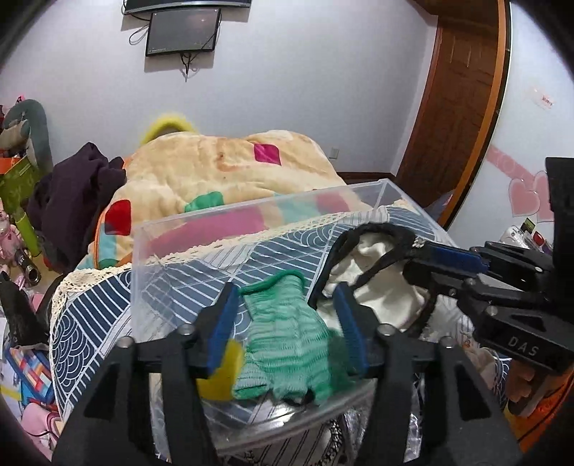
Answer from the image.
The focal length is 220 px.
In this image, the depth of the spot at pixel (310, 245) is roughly 249 mm.
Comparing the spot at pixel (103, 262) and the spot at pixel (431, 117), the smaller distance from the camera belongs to the spot at pixel (103, 262).
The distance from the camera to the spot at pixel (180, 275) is 200 mm.
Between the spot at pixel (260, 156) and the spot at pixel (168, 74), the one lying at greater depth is the spot at pixel (168, 74).
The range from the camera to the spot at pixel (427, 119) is 1633 mm.
